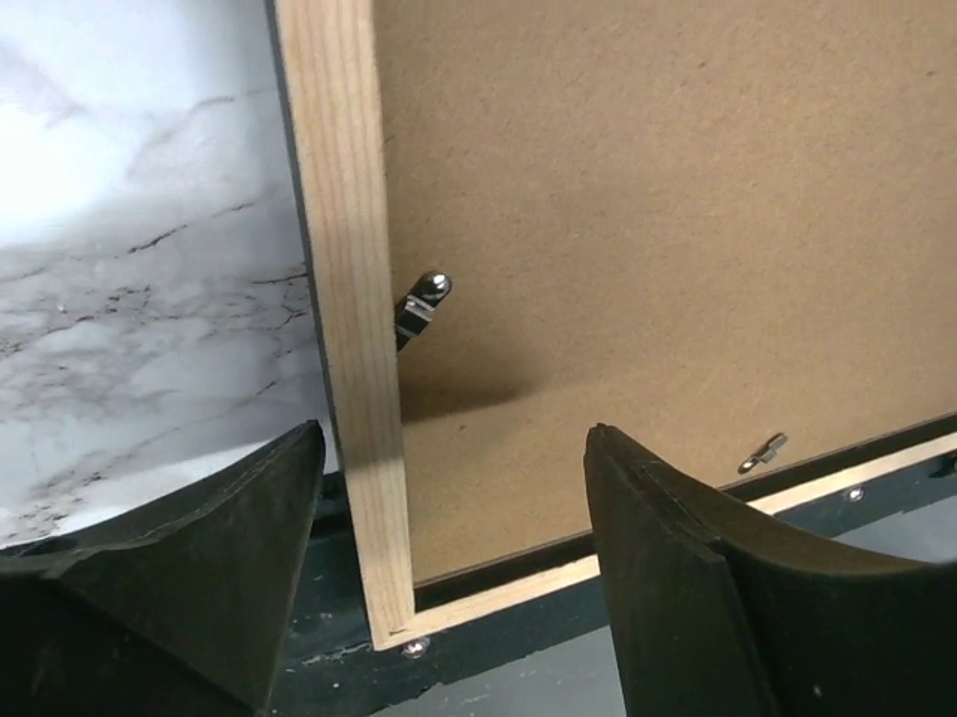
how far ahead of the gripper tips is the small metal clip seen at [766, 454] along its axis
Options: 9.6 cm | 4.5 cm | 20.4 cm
4.5 cm
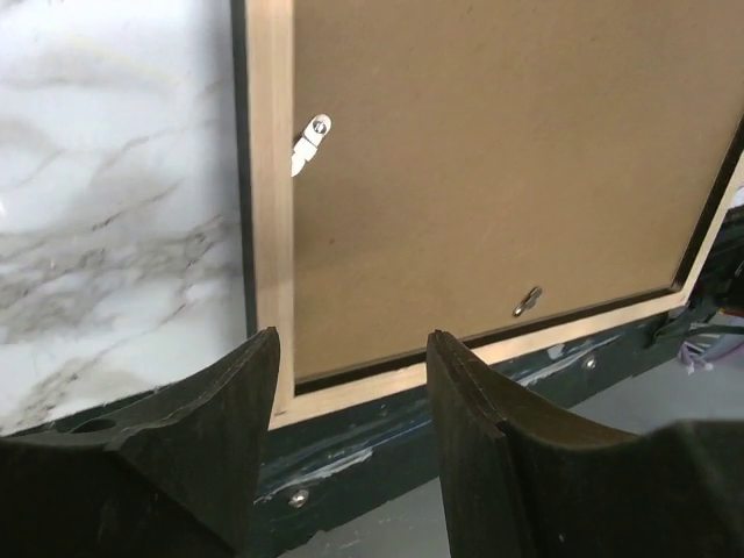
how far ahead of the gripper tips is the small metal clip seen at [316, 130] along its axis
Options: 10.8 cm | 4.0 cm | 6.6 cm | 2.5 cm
6.6 cm
